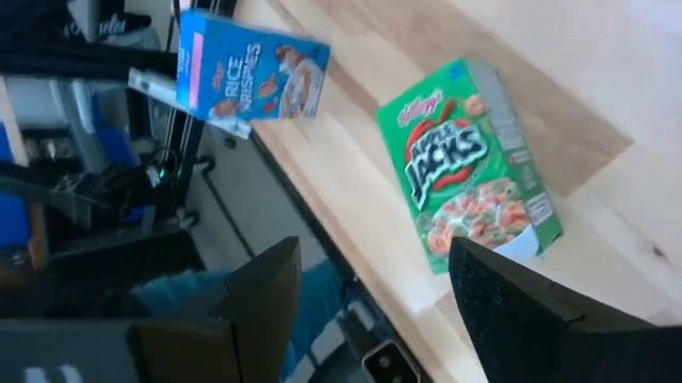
Query: Determine whether the blue cereal box is narrower than 3 cm. Write 1 for yes and 0 for no.
Result: 0
Query: The blue cereal box — depth?
Result: 27.7 cm from the camera.
Query: The length of the blue cereal box is what?
Result: 12.6 cm.
